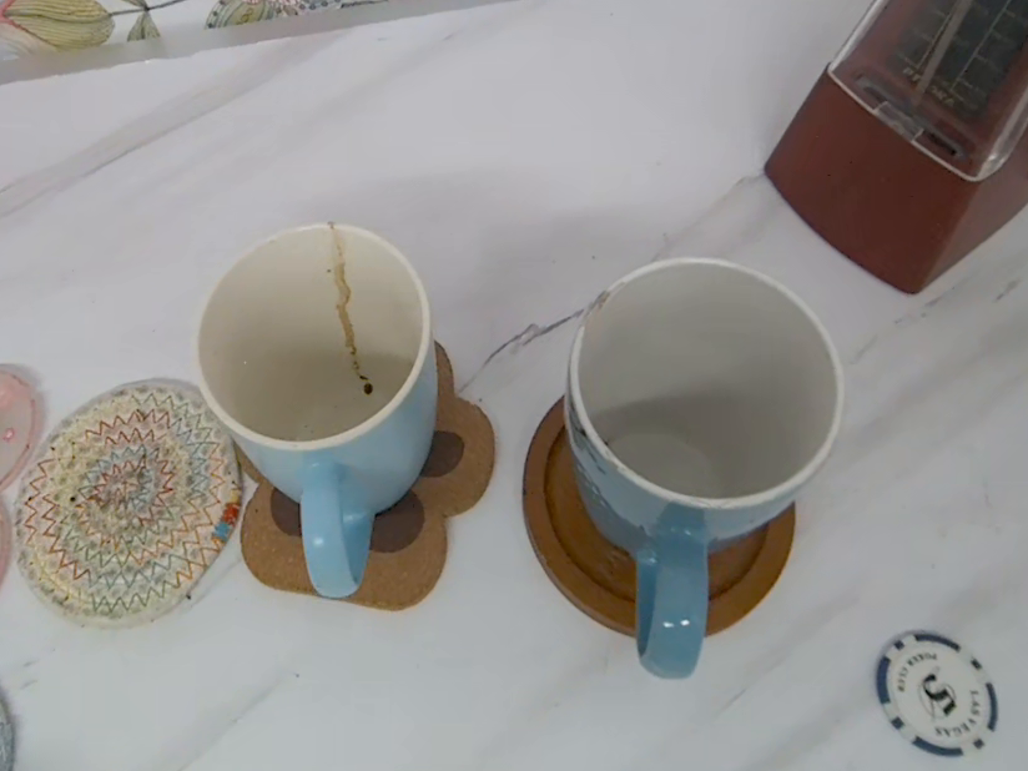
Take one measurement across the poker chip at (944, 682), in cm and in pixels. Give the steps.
True size ≈ 3.9 cm
Edges: (906, 737), (967, 652)
Size in pixels = √((967 - 906)² + (737 - 652)²) = 105 px
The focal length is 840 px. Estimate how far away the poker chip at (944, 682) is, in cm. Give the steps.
Depth = focal length · true size / size in pixels = 840 · 3.9 / 105 = 31.2 cm
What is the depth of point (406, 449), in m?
0.298
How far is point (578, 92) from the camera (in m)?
0.466
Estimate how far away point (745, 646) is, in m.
0.327
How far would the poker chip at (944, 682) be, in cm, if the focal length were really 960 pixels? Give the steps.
Depth = focal length · true size / size in pixels = 960 · 3.9 / 105 = 35.7 cm
